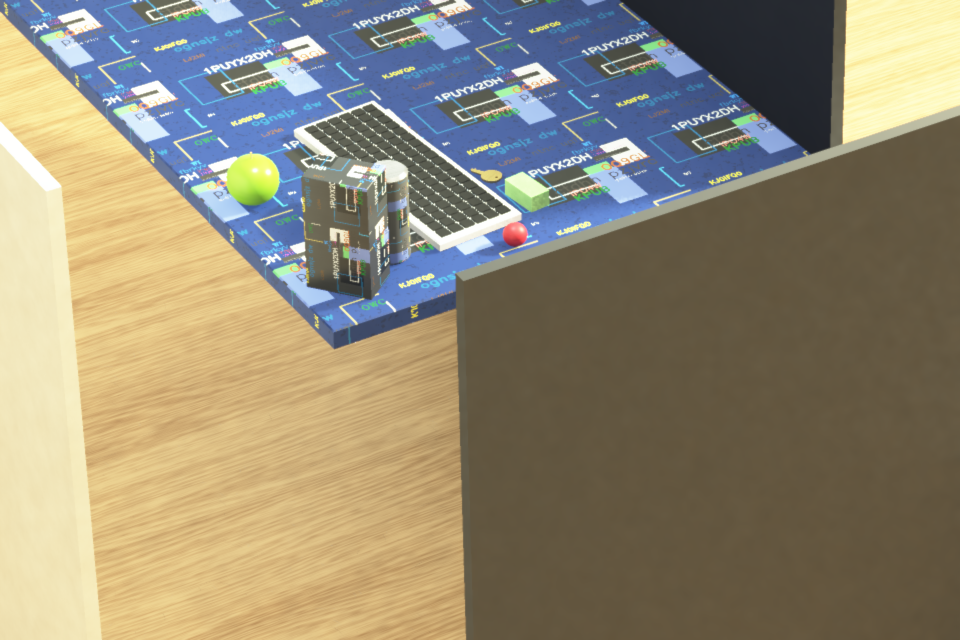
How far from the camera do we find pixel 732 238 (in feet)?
17.243

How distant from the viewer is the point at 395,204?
18.253ft

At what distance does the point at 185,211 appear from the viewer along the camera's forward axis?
709.1 centimetres

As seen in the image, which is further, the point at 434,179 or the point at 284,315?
the point at 284,315

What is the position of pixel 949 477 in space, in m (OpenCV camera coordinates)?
(0.619, 0.208, 5.671)

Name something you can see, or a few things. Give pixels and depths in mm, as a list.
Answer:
- box (345, 226): 5502 mm
- block (527, 192): 5716 mm

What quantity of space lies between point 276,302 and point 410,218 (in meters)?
1.201

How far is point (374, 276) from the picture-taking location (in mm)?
5544

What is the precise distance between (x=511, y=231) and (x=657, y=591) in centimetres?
51.7

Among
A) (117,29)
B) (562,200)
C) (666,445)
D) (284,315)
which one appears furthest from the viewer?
(284,315)

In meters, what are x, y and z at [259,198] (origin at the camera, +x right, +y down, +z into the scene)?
(-0.293, -0.162, 5.718)

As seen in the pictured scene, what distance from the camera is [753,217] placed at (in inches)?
206.95

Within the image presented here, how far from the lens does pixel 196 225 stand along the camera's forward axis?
7.054 meters

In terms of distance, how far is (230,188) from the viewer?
5.724 metres

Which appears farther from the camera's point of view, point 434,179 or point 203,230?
point 203,230

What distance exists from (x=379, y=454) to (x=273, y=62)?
2.416 feet

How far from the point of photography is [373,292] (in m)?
5.551

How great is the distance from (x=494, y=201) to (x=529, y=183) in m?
0.058
